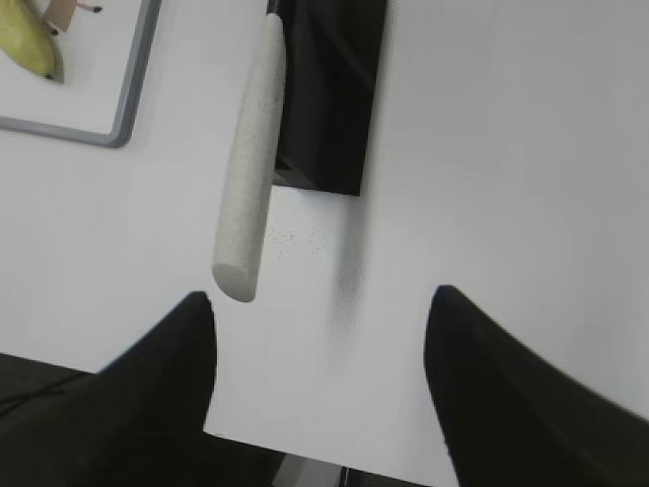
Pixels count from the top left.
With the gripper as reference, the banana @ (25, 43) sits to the left.
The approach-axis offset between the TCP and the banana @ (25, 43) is 11.9 inches.
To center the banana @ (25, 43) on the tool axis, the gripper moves 8.5 inches to the left and 1.7 inches up.
